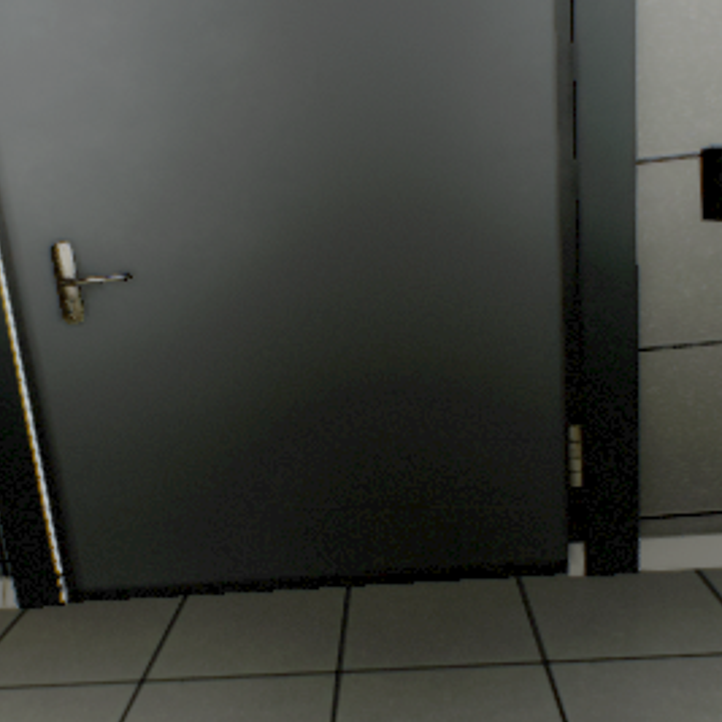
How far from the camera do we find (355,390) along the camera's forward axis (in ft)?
7.98

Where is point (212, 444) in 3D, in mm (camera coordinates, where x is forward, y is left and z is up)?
(2474, 436, -251)

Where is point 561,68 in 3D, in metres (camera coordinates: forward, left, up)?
(2.28, -0.49, 0.72)

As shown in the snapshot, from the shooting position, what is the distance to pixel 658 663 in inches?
79.1

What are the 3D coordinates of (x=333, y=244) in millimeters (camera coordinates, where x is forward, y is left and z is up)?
(2362, 80, 302)

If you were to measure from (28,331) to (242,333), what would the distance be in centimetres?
61

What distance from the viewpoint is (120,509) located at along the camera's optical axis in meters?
2.52

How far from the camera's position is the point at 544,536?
2492 mm

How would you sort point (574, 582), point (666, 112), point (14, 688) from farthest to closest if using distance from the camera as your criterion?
point (574, 582) > point (666, 112) > point (14, 688)

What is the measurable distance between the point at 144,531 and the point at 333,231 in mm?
1046

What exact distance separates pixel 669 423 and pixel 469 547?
66 cm

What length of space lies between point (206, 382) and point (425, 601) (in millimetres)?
879

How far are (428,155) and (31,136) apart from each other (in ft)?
3.48

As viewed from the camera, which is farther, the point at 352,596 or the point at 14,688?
the point at 352,596

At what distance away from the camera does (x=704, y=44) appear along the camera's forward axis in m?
2.26

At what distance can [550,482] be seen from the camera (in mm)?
2461

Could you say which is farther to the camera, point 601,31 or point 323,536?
point 323,536

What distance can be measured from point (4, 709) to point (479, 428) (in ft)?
4.72

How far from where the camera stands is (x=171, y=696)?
2021 mm

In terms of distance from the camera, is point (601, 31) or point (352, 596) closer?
point (601, 31)

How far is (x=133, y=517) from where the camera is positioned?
2524 millimetres

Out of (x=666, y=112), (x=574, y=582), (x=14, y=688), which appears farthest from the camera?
(x=574, y=582)

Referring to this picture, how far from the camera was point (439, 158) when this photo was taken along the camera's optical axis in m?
2.31
